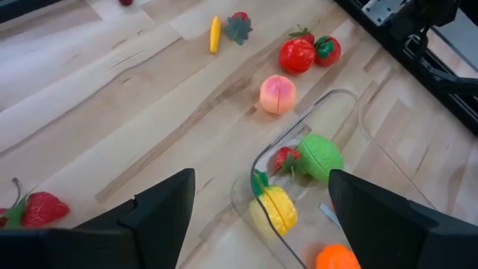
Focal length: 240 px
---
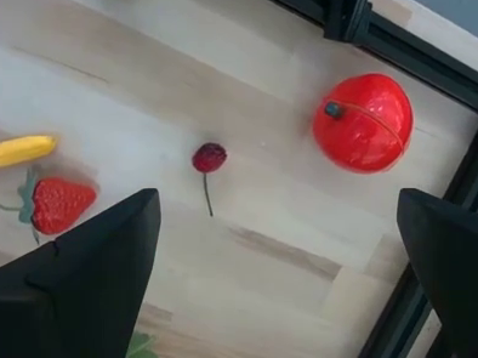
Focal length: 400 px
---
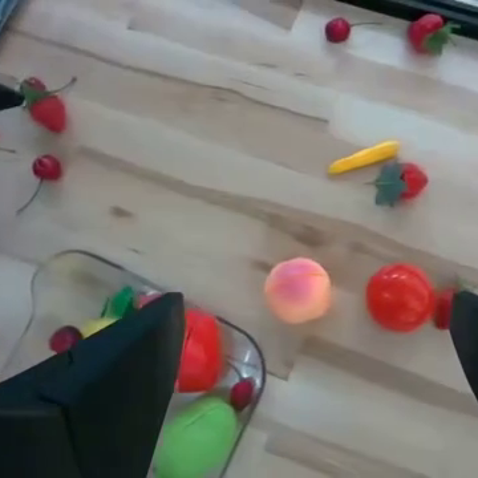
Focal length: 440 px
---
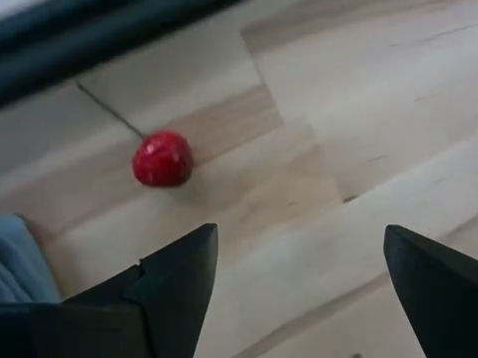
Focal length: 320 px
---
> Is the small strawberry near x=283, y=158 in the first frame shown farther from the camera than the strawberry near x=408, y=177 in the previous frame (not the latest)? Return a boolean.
False
